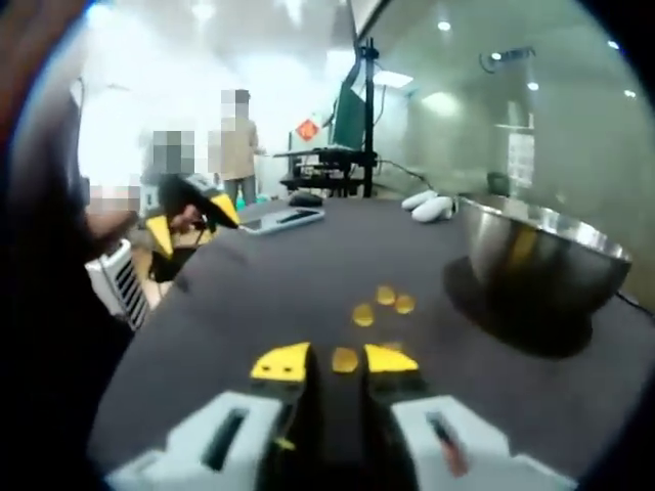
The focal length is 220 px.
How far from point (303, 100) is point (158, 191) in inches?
138.41

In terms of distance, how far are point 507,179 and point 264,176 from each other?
11.970 ft

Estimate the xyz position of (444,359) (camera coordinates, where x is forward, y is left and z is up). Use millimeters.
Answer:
(111, -68, -71)

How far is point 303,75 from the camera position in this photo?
8.060ft

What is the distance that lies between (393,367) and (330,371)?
43 millimetres

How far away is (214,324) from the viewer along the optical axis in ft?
0.444

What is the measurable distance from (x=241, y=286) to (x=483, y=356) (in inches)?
8.27

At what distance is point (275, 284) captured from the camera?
194mm

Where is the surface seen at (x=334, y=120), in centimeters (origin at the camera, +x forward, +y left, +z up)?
(64.4, 1.0, 43.6)

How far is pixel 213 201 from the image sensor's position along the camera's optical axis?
203 mm

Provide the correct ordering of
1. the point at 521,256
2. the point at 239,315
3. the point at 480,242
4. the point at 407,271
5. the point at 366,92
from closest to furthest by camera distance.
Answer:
1. the point at 521,256
2. the point at 480,242
3. the point at 239,315
4. the point at 407,271
5. the point at 366,92

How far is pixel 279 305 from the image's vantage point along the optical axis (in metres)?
0.166

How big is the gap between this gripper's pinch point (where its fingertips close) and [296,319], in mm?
47

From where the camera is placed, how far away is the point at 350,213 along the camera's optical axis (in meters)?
0.475

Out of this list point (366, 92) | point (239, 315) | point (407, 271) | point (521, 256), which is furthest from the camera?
point (366, 92)

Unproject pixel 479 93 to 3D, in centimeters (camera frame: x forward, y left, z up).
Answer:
(45.0, -46.7, 50.6)

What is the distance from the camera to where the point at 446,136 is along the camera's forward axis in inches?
27.56

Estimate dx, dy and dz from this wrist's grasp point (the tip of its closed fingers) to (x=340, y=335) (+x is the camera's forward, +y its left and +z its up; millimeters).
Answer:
(10, 9, -4)

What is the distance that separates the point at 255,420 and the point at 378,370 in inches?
2.20

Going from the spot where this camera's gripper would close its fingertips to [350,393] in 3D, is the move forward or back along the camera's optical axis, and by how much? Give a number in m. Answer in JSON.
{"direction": "back", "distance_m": 0.033}

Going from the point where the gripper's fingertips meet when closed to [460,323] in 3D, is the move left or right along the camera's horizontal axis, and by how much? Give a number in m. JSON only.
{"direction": "right", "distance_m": 0.085}

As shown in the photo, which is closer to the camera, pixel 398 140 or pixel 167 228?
pixel 167 228

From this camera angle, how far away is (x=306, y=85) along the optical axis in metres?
2.612

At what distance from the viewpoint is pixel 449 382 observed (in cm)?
9.4

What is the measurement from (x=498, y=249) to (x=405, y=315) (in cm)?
8.5

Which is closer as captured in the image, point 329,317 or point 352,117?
point 329,317
